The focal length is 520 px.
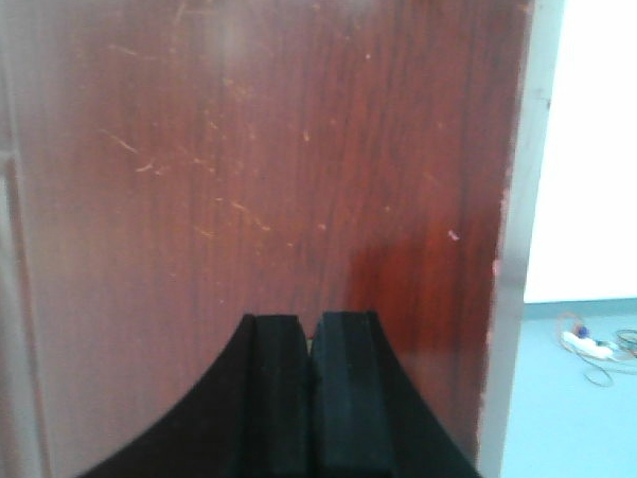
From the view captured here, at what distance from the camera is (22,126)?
0.176 m

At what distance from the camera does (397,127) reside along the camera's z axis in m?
0.130

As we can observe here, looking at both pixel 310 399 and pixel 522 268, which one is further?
pixel 522 268

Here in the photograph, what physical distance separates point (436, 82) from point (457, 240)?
39mm

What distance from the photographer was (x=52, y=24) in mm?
158

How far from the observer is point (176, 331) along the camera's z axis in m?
0.173

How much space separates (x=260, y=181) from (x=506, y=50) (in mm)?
70

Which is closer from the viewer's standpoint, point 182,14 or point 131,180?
point 182,14

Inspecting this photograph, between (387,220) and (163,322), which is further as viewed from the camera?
(163,322)

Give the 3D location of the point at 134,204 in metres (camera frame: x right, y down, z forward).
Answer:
(-0.058, -0.011, 0.165)

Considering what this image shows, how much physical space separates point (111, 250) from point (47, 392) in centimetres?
6.9

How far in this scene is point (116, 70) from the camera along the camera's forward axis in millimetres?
154

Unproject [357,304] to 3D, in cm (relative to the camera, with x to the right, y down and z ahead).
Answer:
(1.1, 1.8, 14.7)

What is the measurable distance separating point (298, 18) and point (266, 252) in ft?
0.211

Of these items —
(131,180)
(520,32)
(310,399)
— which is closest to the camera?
(310,399)

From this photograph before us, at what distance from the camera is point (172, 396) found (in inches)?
7.13

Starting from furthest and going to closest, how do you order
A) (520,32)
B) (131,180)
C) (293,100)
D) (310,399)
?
(131,180) → (293,100) → (520,32) → (310,399)

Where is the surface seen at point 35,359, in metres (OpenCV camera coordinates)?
(-0.107, 0.045, 0.200)

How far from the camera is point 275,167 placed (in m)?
0.143

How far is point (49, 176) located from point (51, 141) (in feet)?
0.040

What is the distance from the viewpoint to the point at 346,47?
0.128 meters

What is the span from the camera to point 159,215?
16.3cm

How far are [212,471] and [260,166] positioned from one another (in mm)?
94
